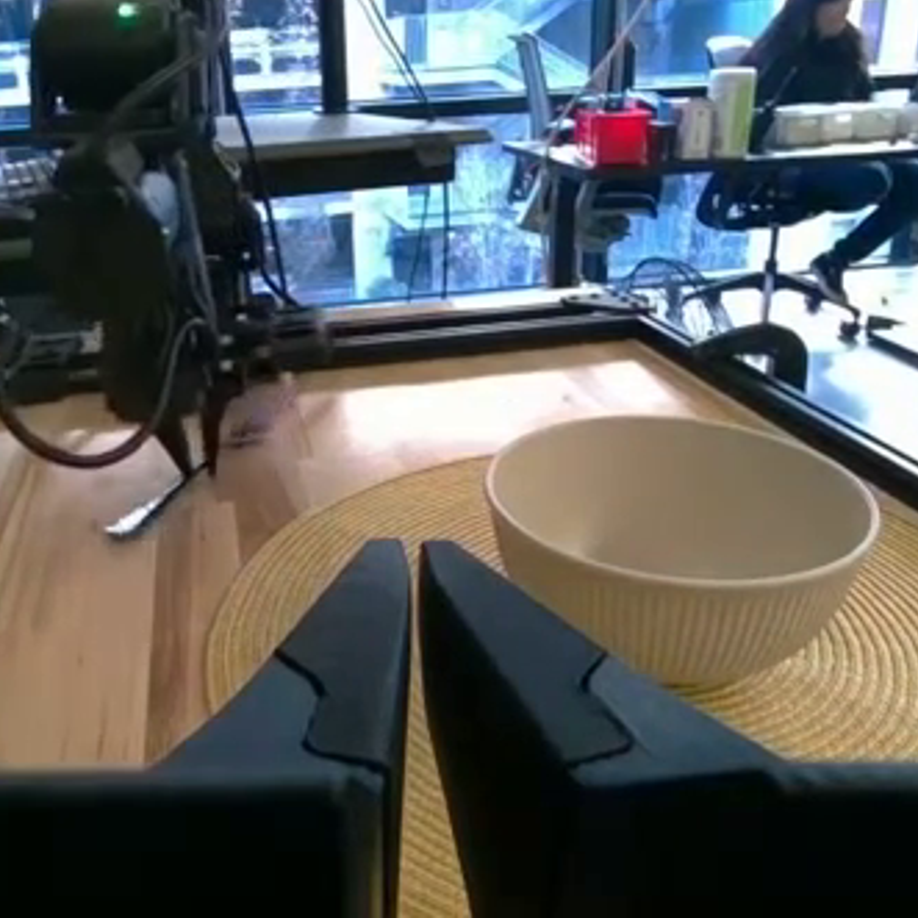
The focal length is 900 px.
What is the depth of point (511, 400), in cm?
66.0
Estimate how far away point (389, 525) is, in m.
0.492
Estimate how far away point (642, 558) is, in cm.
42.5
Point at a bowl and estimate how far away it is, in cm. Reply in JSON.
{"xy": [686, 528], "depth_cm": 42.1}
